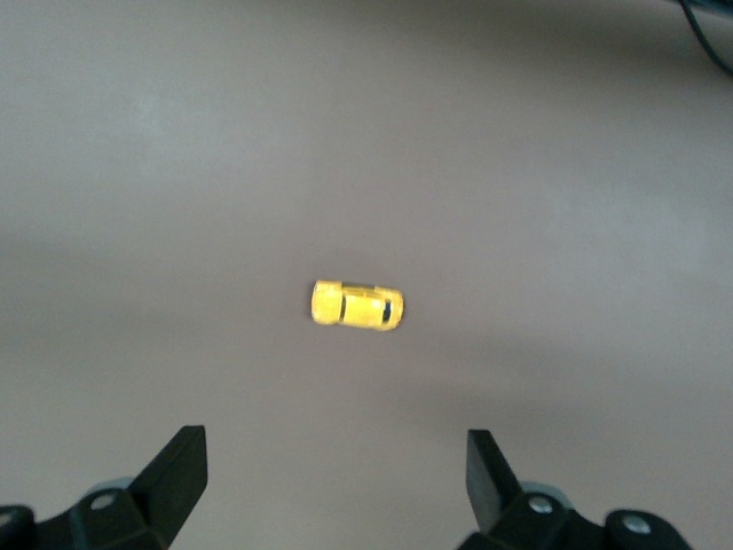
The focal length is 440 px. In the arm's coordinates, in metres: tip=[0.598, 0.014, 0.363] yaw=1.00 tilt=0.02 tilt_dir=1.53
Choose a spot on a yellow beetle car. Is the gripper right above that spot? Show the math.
Yellow beetle car: pixel (349, 304)
Going straight down, the gripper lands at: (351, 299)
Gap right in the image ≈ -0.001 m
Gap up in the image ≈ -0.006 m
Image right, in the arm's axes = (cos(yaw), sin(yaw)) = (cos(1.00), sin(1.00)) = (0.540, 0.841)
Image up, in the arm's axes = (-sin(yaw), cos(yaw)) = (-0.841, 0.540)
Move = gap right × image right + gap up × image up = -0.001 × (0.540, 0.841) + (-0.006) × (-0.841, 0.540) = (0.005, -0.004) m
Goal = tip + move = (0.598, 0.014) + (0.005, -0.004) = (0.603, 0.010) m
Length of the move = √(0.005² + (-0.004)²) = 0.006 m
Lined up (within 0.02 m)? 0.006 < 0.02, so yes
